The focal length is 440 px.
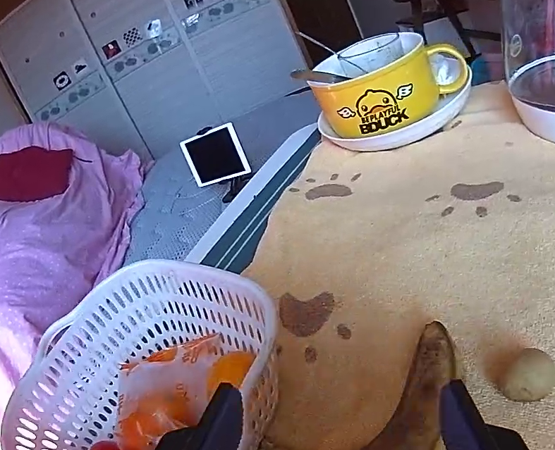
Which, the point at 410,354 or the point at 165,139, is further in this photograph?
the point at 165,139

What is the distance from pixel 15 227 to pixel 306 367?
1344 millimetres

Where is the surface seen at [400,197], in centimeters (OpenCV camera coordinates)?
(9.9, -2.4, 34.6)

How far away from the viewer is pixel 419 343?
20.8cm

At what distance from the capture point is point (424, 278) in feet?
0.860

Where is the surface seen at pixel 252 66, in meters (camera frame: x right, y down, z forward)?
(-0.234, -1.329, 3.478)

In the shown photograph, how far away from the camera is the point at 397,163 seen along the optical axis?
403 mm

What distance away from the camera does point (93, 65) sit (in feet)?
10.887

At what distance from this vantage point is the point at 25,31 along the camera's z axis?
10.040 feet

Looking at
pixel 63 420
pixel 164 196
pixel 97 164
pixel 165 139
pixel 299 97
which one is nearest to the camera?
pixel 63 420

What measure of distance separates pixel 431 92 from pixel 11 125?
12.254 ft

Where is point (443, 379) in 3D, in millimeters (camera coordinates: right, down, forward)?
(75, 70, 178)

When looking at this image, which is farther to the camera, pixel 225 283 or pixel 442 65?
pixel 442 65

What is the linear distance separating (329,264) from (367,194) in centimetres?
9.0

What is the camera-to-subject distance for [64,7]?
304.5 centimetres

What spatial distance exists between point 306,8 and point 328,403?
17.683 ft

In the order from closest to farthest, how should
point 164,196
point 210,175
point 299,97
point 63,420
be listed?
point 63,420 < point 210,175 < point 164,196 < point 299,97

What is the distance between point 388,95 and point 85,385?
36.3 centimetres

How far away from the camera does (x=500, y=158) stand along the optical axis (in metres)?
0.332

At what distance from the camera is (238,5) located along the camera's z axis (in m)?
3.254

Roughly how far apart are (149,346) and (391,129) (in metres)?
0.304

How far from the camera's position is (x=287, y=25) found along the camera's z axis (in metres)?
3.357

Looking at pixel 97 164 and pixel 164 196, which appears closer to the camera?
pixel 164 196
